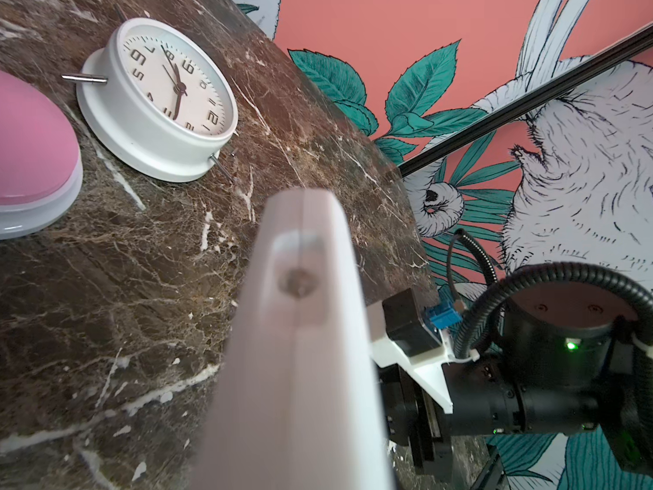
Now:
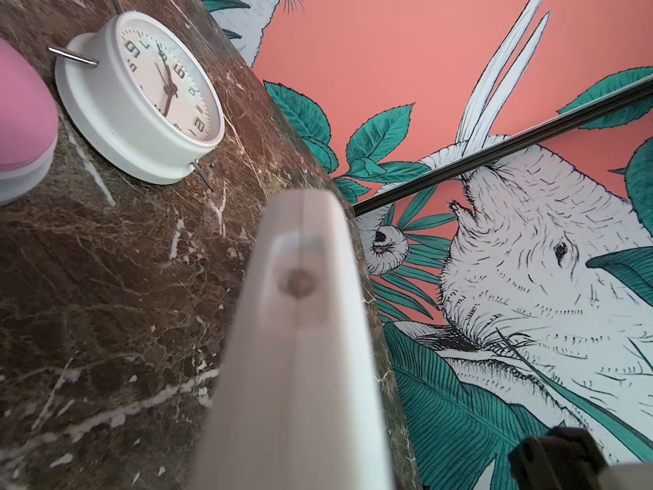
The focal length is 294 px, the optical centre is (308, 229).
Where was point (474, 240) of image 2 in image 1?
[543, 189]
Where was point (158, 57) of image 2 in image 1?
[164, 59]
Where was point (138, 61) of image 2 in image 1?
[145, 68]
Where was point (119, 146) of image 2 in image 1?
[140, 154]
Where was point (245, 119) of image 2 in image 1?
[269, 97]
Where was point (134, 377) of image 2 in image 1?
[177, 360]
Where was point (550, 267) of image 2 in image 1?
[644, 211]
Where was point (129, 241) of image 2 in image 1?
[162, 240]
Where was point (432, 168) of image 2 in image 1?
[489, 111]
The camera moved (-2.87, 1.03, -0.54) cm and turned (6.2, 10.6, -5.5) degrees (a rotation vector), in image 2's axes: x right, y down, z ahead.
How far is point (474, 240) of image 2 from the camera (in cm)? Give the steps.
In image 1: (543, 189)
Lens distortion: small
Corrected for the turn = (543, 189) rotated by (-6.2, -10.6, 5.5) degrees = (465, 241)
Parallax in x = 465 - 474 = -9 px, too small to triangulate
Depth by eye: about 84.3 cm
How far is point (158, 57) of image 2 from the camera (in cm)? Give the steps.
In image 1: (164, 59)
Lens distortion: small, but non-square pixels can throw off triangulation
Depth by eye: about 23.3 cm
